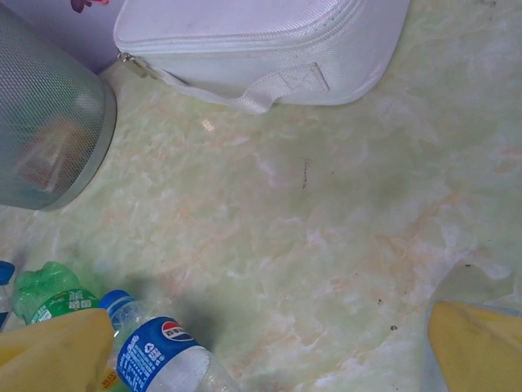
Suppose the frame were flipped horizontally; would the green bottle at (49, 298) then be leftward of the blue-labelled bottle at (159, 359)? no
Swinging the camera to the right, is the blue-labelled bottle at (159, 359) lost from view later or earlier than the middle of the current shot? earlier
If this image were a map with north pointing up, which of the blue-labelled bottle at (159, 359) or the green bottle at (49, 298) would lie further north? the green bottle
Should someone behind the camera, looking the same way, grab the green bottle at (49, 298) with their right or left hand if they want to reach across their body? right
